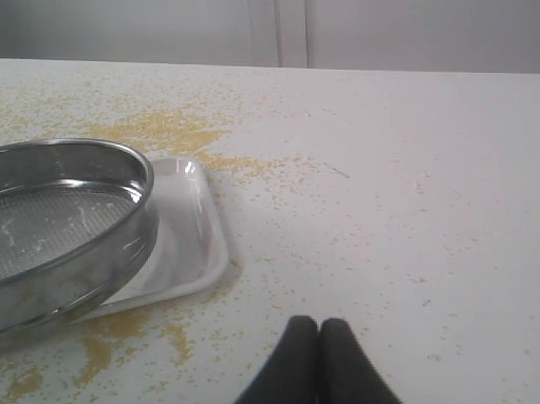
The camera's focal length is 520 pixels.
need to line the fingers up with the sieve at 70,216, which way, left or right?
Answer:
left
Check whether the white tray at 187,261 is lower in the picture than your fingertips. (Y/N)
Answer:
N
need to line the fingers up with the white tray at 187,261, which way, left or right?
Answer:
left
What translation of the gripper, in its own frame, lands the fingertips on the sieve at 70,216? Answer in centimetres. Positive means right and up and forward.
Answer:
(-20.2, -8.0, 30.7)
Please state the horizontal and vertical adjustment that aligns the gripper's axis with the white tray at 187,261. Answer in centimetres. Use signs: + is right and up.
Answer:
(-9.5, -9.7)
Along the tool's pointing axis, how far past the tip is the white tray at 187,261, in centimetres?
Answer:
25.5
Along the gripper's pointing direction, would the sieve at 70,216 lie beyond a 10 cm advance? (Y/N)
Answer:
Y
